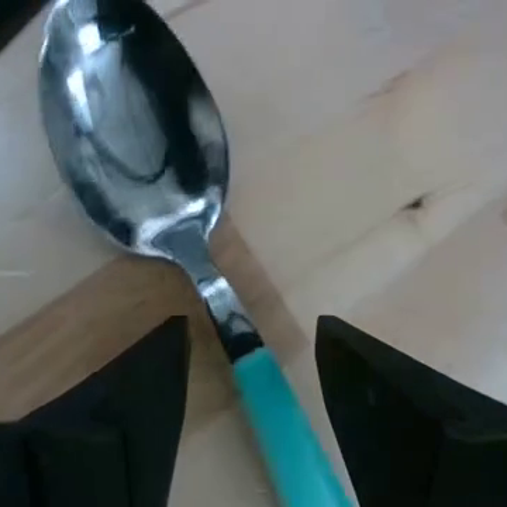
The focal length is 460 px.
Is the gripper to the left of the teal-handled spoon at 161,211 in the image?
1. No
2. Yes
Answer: 1.
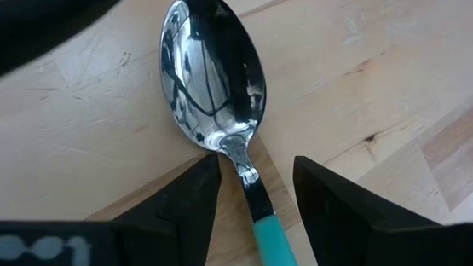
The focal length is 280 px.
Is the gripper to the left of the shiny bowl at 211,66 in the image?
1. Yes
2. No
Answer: 2.
